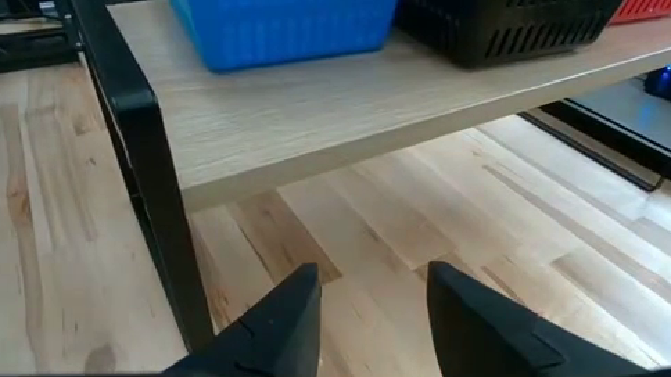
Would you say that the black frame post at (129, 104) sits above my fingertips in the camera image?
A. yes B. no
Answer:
A.
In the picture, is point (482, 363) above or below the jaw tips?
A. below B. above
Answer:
A.
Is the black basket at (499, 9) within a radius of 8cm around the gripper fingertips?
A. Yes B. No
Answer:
B.
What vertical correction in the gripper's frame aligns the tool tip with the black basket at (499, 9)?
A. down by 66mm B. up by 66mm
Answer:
B.
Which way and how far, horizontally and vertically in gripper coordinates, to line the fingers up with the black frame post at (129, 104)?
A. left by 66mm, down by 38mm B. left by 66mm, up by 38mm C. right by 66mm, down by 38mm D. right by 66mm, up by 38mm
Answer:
B.
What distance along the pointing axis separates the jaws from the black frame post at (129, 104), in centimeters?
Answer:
2.6cm
